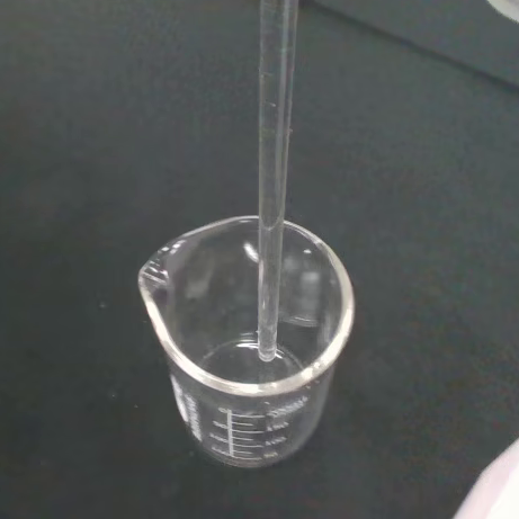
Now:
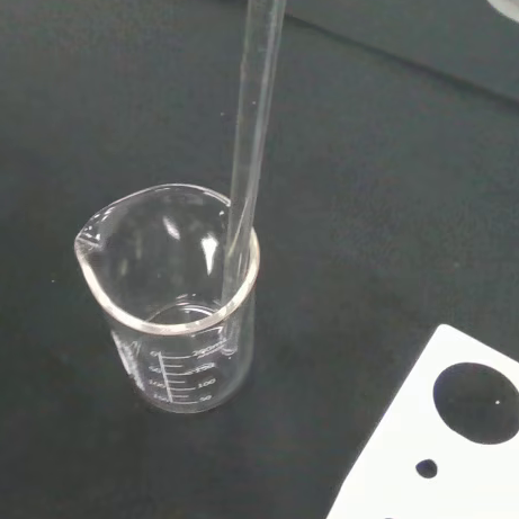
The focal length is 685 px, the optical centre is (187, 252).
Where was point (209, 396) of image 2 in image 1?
[275, 453]
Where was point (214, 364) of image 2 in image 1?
[288, 423]
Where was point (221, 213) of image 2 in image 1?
[306, 251]
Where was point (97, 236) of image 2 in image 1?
[164, 272]
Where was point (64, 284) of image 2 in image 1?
[115, 310]
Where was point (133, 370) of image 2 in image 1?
[192, 420]
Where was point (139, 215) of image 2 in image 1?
[209, 248]
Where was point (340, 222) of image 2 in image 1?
[421, 256]
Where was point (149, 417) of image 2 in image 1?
[204, 468]
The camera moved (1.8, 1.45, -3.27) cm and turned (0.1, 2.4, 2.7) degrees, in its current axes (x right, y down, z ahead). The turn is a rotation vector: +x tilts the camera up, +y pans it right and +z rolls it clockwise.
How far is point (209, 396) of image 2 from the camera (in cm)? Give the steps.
Match in image 1: (275, 453)
Lens distortion: small
Without the rotation = (275, 453) rotated by (-0.1, -2.4, -2.7) degrees = (255, 450)
Parallax in y = 450 - 396 = 54 px
Pixels from centre = 450 - 252 = 198 px
Depth = (focal length * move down - pixels from centre * move ahead) / parallax = (685 * 1.45 - 198 * (-3.27)) / 54 = (993.25 - (-647.46)) / 54 = 1640.71 / 54 = 30.4 cm
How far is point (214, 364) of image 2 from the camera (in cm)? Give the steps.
Match in image 1: (288, 423)
Lens distortion: small
Without the rotation = (288, 423) rotated by (-0.1, -2.4, -2.7) degrees = (267, 419)
Parallax in y = 419 - 364 = 55 px
Pixels from centre = 419 - 252 = 167 px
Depth = (focal length * move down - pixels from centre * move ahead) / parallax = (685 * 1.45 - 167 * (-3.27)) / 55 = (993.25 - (-546.09)) / 55 = 1539.34 / 55 = 28.0 cm
